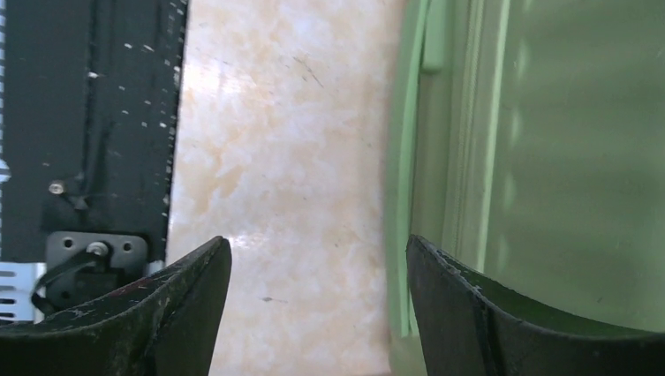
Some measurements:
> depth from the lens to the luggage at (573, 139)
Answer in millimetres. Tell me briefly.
About 152 mm from the camera.
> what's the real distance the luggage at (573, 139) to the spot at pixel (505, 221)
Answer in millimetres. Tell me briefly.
About 51 mm, straight-line.
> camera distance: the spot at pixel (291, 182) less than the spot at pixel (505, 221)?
No.
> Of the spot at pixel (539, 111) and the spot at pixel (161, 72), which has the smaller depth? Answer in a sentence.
The spot at pixel (539, 111) is closer.
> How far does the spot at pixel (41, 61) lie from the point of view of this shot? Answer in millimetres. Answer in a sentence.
It's 265 mm away.
